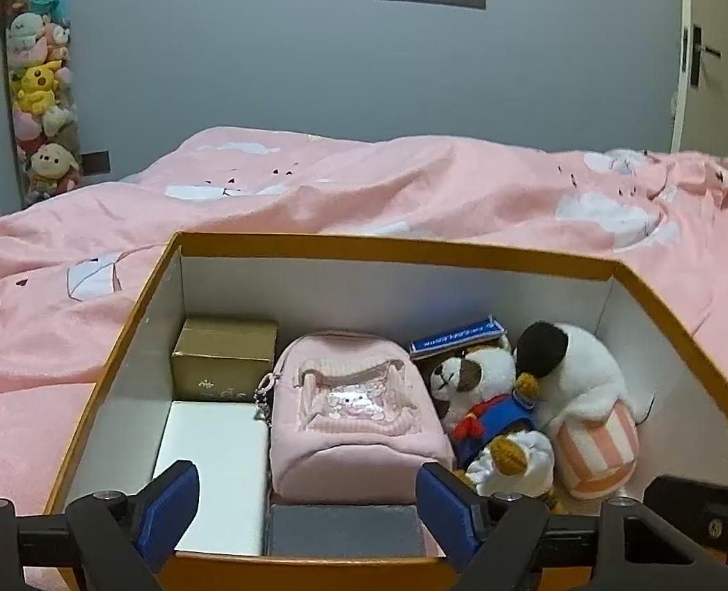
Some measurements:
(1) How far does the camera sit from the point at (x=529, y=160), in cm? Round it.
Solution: about 70 cm
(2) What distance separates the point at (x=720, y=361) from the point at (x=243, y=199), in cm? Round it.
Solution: about 49 cm
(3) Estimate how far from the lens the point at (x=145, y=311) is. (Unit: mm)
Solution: about 237 mm
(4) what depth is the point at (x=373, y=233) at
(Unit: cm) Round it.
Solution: about 56 cm
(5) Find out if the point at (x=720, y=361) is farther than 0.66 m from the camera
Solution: no
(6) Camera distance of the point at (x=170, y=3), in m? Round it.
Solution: about 1.64 m
